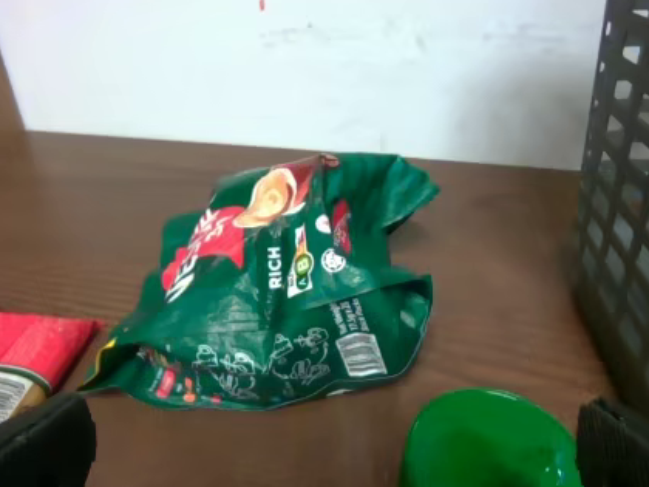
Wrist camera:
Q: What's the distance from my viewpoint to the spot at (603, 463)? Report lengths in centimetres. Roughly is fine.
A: 8
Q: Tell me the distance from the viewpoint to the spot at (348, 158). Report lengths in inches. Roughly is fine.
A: 14
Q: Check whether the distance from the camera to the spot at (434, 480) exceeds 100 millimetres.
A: Yes
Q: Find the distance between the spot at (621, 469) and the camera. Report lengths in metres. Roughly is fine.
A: 0.08
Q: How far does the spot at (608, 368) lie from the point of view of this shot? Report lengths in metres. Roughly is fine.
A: 0.32
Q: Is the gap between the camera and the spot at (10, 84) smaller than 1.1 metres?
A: Yes
